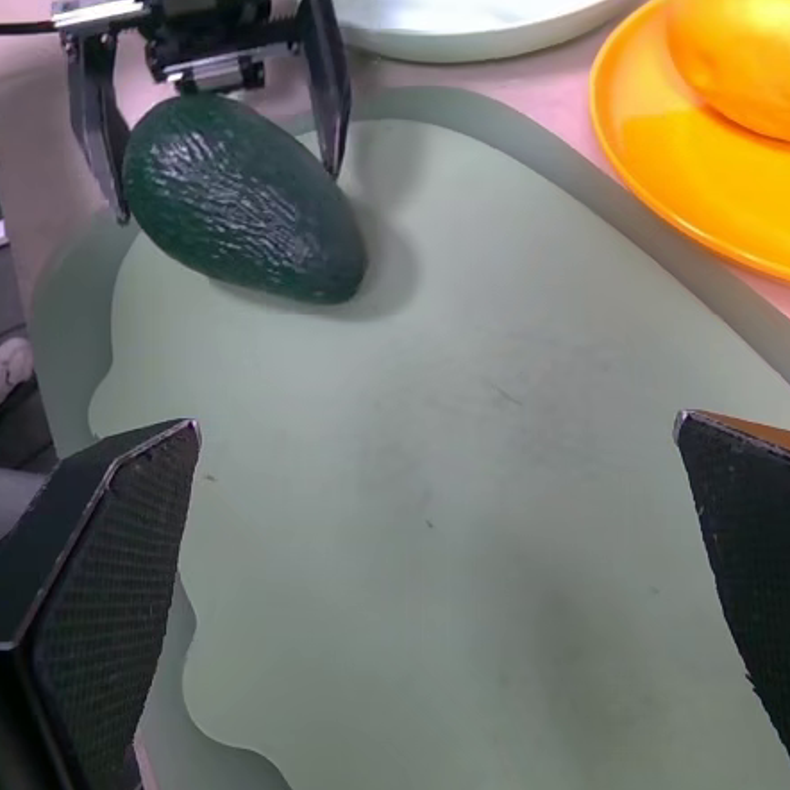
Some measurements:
Operator: Tell me the distance from the viewpoint to the avocado. Answer in inches. Return JSON.
Robot: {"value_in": 8.5}
Operator: What gripper opening do I need for the avocado? Answer in inches. Return JSON.
Robot: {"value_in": 2.1}
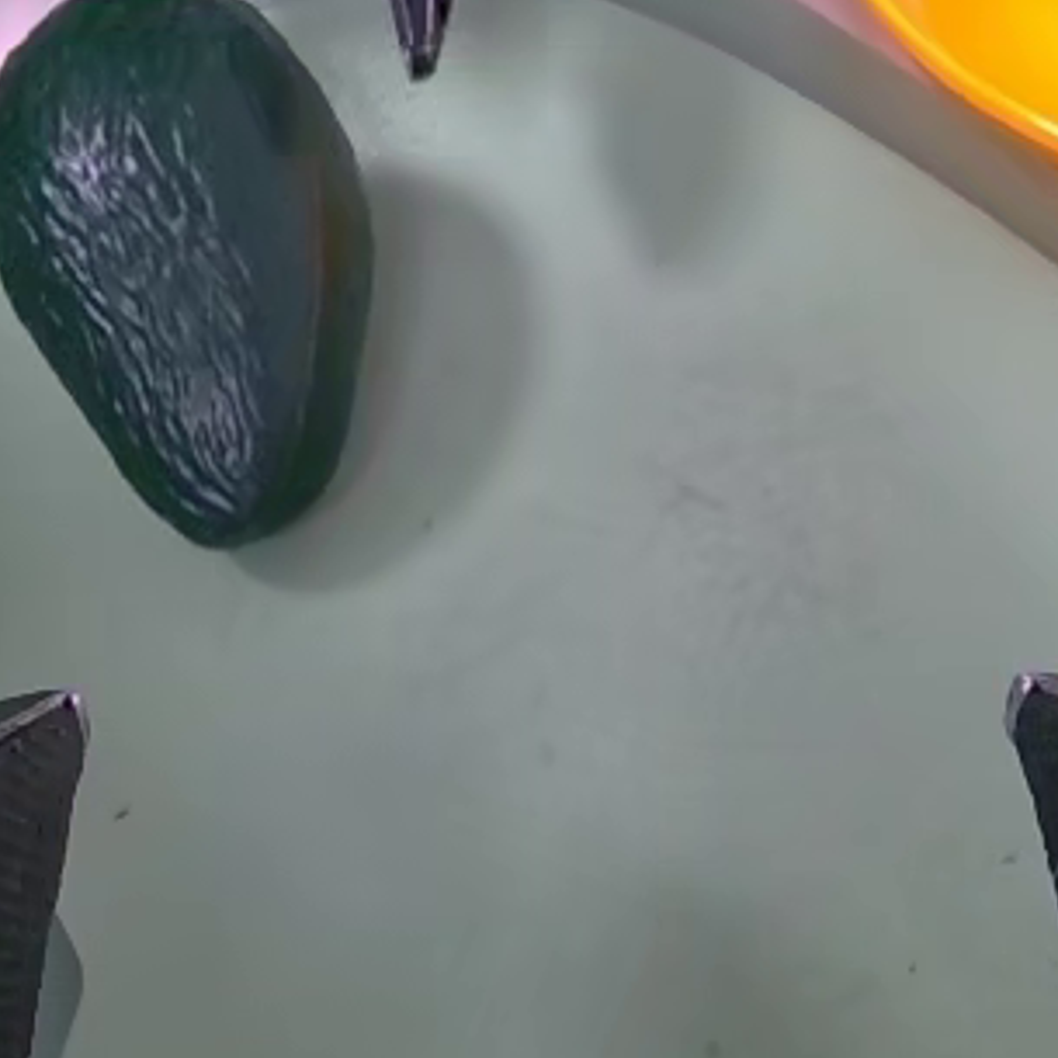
Operator: Tell me the distance from the viewpoint to the cutting board. Answer in inches. Return JSON.
Robot: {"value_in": 6.8}
